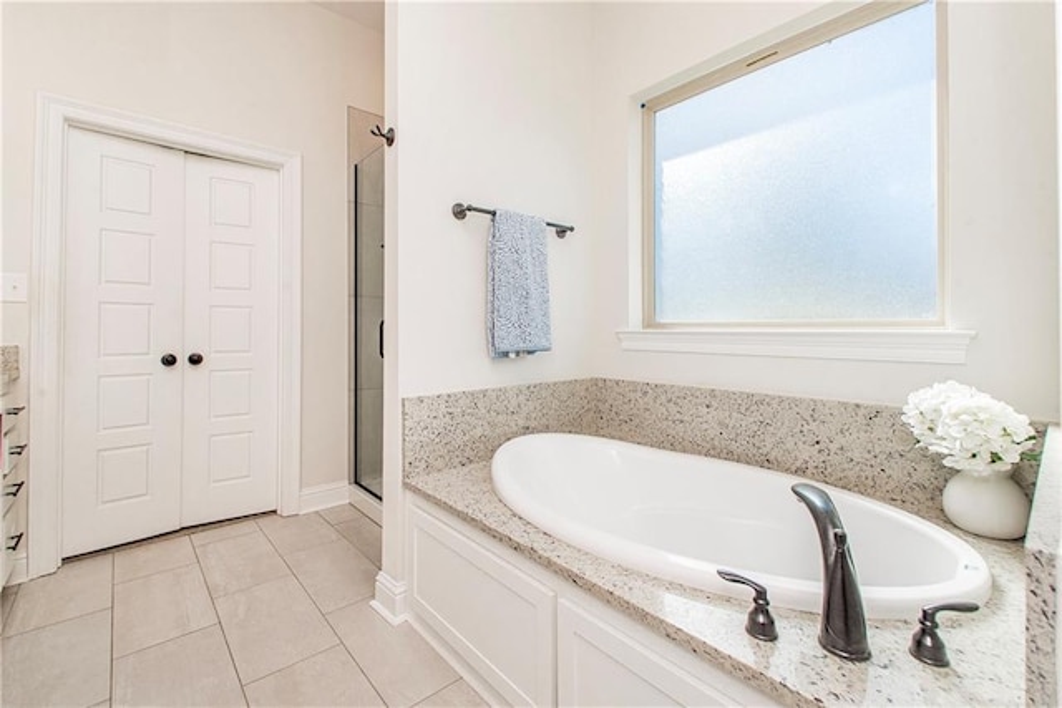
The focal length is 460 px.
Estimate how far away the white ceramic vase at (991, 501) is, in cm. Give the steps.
Edge pixels: (941, 506), (1030, 506)
True size ~ 21.9 cm
Size in the image = 1030 - 941 = 89 px
Distance from the camera = focal length * true size / size in the image = 460 * 21.9 / 89 = 113.2 cm
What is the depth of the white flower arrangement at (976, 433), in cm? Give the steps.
Edge pixels: (906, 399), (1022, 458)
True size ~ 31.4 cm
Size in the image = sqrt((1022 - 906)**2 + (458 - 399)**2) = 130 px
Distance from the camera = focal length * true size / size in the image = 460 * 31.4 / 130 = 111.1 cm
